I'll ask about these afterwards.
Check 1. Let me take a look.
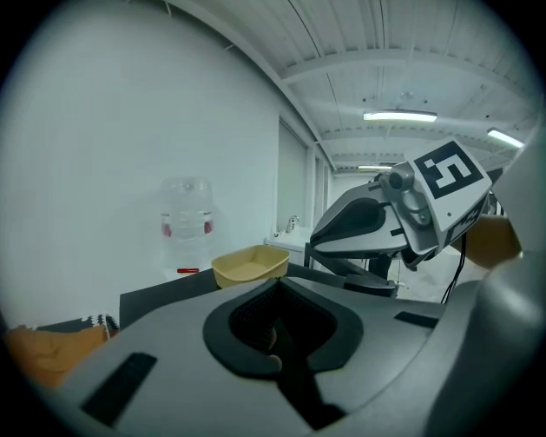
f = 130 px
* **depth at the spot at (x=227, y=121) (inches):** 34.6
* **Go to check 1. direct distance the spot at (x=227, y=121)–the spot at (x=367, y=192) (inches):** 45.7
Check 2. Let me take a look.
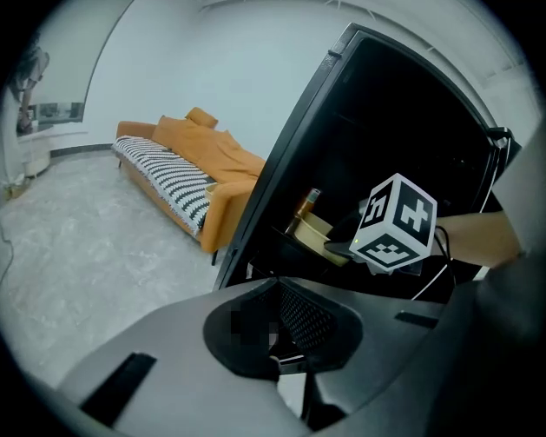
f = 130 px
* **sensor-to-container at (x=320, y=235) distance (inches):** 10.7
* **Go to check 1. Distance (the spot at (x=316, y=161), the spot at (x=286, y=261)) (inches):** 159.5
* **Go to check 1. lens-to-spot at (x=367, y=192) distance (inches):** 5.6
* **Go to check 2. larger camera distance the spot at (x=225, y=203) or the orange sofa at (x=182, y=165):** orange sofa at (x=182, y=165)
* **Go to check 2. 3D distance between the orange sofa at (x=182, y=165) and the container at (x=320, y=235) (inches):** 39.0
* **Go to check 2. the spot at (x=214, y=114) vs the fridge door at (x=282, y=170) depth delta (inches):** 29.5
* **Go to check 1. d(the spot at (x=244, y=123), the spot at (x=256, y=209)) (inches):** 32.8
